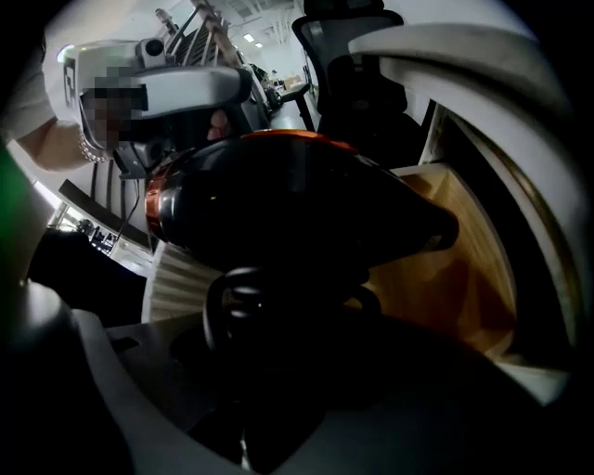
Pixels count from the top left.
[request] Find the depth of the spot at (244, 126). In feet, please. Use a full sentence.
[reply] From where the picture was taken, the spot at (244, 126) is about 4.5 feet away.
